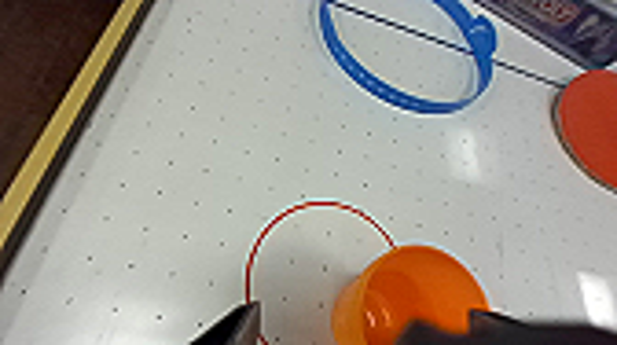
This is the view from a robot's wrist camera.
farther-by the spot at pixel (x=358, y=258) vs the spot at pixel (x=12, y=225):
6.6 cm
measured distance the small deep orange bowl at (x=409, y=295) to the spot at pixel (x=12, y=225):
24.9 cm
farther object (the spot at pixel (x=391, y=82) | the spot at pixel (x=236, y=280)):
the spot at pixel (x=391, y=82)
the spot at pixel (x=567, y=299) vs the spot at pixel (x=75, y=251) nearer camera:
the spot at pixel (x=75, y=251)
the small deep orange bowl at (x=409, y=295) depth:
22.8 cm
straight-line distance the spot at pixel (x=358, y=258) to the spot at pixel (x=567, y=299):
20.1 cm
the spot at pixel (x=27, y=192) distance from viewpoint:
20.1 cm
